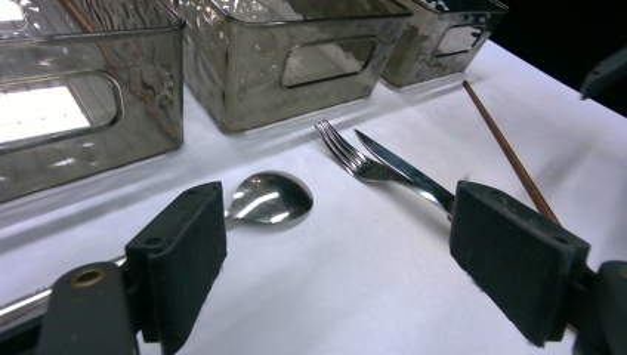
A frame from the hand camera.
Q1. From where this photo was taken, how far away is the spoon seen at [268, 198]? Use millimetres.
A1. Relative to the camera, the spoon seen at [268, 198] sits at a depth of 184 mm.

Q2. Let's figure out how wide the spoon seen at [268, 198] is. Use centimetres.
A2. A grasp on the spoon seen at [268, 198] requires a jaw opening of about 4.6 cm.

